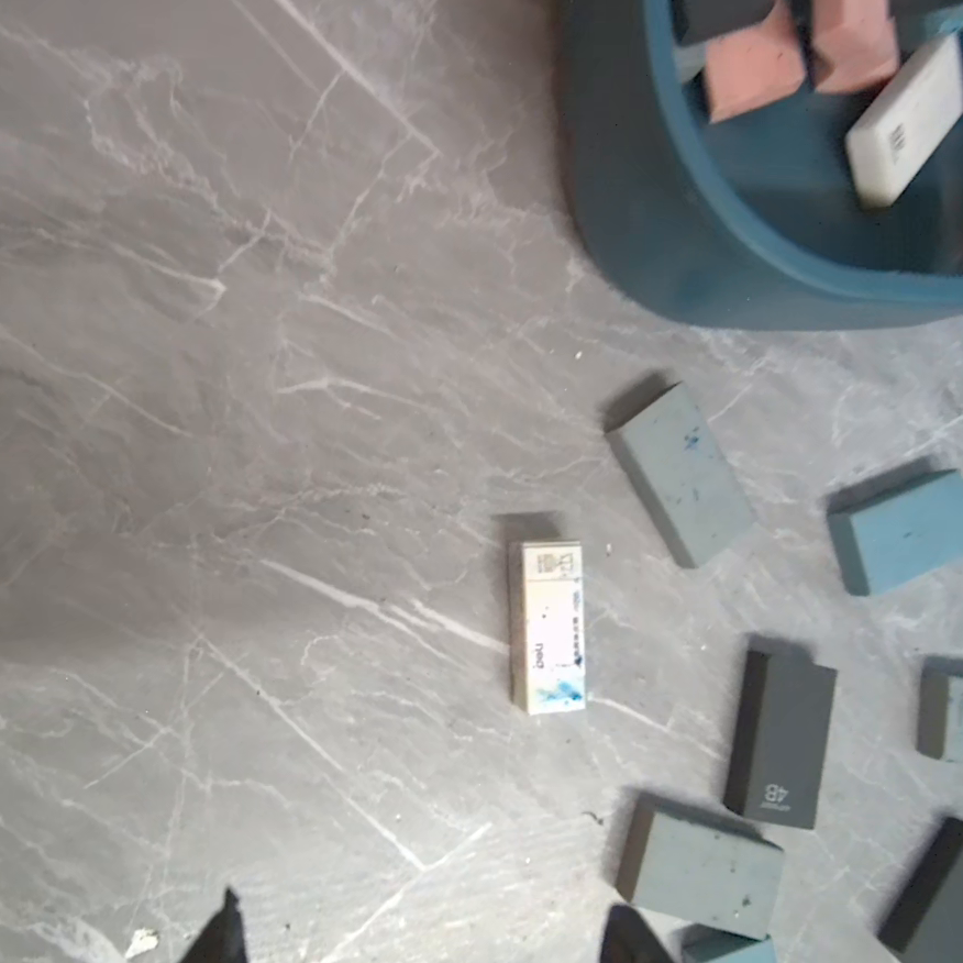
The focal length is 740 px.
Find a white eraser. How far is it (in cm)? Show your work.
Pixel: (904, 126)
Opposite edges: (855, 186), (961, 56)
Size in the image = sqrt((961 - 855)^2 + (186 - 56)^2) = 168 px
Real size: about 5.0 cm
Depth = focal length * real size / size in the image = 740 * 5.0 / 168 = 22.0 cm
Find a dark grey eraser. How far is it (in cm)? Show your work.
Pixel: (786, 695)
Opposite edges: (736, 730), (826, 744)
Size in the image = sqrt((826 - 736)^2 + (744 - 730)^2) = 91 px
Real size: about 2.7 cm
Depth = focal length * real size / size in the image = 740 * 2.7 / 91 = 22.0 cm
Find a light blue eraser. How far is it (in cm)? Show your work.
Pixel: (910, 530)
Opposite edges: (889, 494), (920, 575)
Size in the image = sqrt((920 - 889)^2 + (575 - 494)^2) = 87 px
Real size: about 2.6 cm
Depth = focal length * real size / size in the image = 740 * 2.6 / 87 = 22.1 cm
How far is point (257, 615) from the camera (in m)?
0.188
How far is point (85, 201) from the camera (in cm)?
18.1
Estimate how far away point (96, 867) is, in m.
0.178
